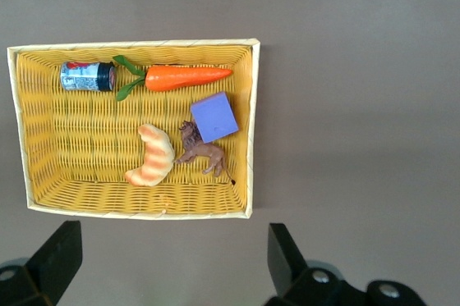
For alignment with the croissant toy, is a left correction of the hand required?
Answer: yes
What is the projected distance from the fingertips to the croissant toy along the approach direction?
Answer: 37.4 centimetres
